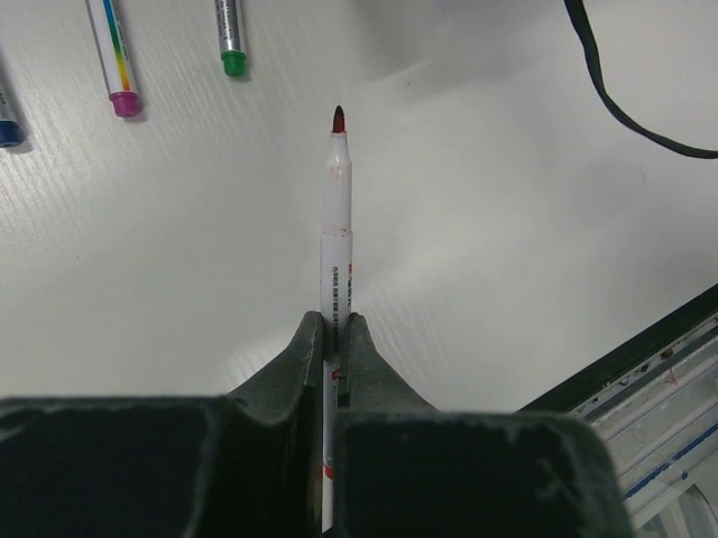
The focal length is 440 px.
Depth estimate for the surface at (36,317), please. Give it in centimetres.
17.4 cm
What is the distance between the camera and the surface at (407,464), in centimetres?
3.2 cm
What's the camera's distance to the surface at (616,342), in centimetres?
28.1 cm
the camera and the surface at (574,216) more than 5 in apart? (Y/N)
Y
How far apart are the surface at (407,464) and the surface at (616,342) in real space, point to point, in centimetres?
29.9 cm
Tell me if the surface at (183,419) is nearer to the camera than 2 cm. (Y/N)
N
